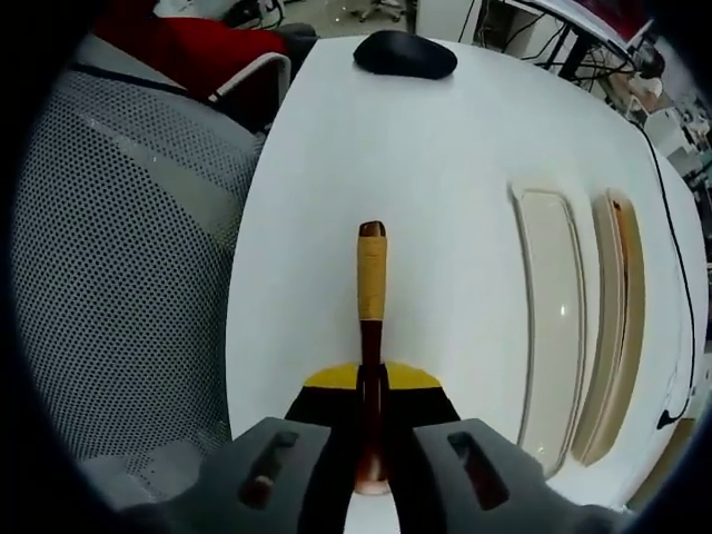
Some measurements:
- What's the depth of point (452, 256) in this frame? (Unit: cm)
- about 13.0 cm
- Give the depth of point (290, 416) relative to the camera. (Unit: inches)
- about 2.5 in
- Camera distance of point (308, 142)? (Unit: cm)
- about 15.5 cm
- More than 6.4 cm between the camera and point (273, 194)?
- yes
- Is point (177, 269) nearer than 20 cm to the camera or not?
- yes
